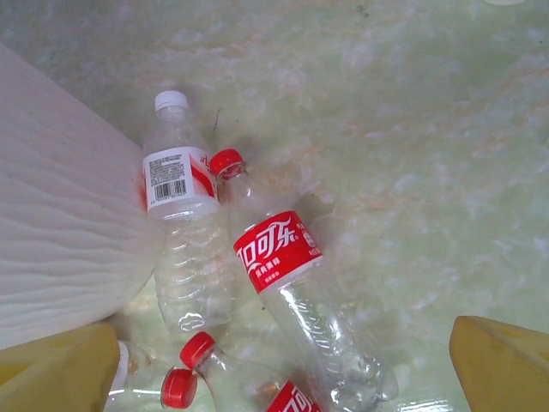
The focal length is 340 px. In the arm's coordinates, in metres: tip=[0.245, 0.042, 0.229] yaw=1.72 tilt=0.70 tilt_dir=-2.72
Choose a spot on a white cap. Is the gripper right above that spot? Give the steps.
White cap: pixel (170, 98)
Going straight down, the gripper lands at: (335, 303)
Error right in the image: about -0.145 m
Error up in the image: about 0.196 m
Image right, in the arm's axes = (cos(yaw), sin(yaw)) = (cos(1.72), sin(1.72)) = (-0.149, 0.989)
Image up, in the arm's axes = (-sin(yaw), cos(yaw)) = (-0.989, -0.149)
Move = error right * image right + error up * image up = -0.145 * (-0.149, 0.989) + 0.196 * (-0.989, -0.149) = (-0.172, -0.173) m
New position = tip + move = (0.245, 0.042) + (-0.172, -0.173) = (0.073, -0.131) m
Length of the move = sqrt((-0.172)^2 + (-0.173)^2) = 0.244 m
Lined up (within 0.02 m)? 0.244 >= 0.02, so no
